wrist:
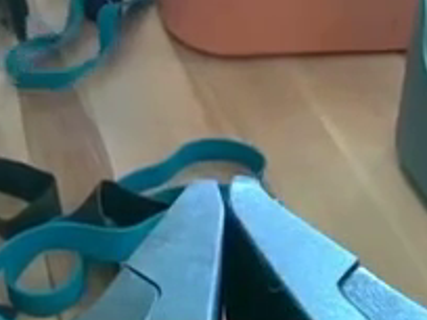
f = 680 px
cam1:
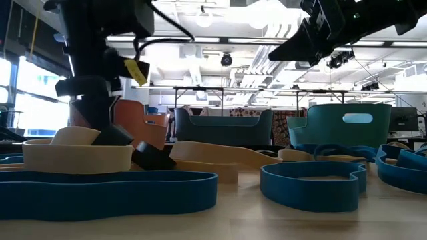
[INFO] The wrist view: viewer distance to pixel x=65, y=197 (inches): 13.9
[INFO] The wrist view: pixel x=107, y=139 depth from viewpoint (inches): 15.3
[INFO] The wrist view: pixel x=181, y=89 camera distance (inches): 16.9
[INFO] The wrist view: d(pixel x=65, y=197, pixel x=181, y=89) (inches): 4.5
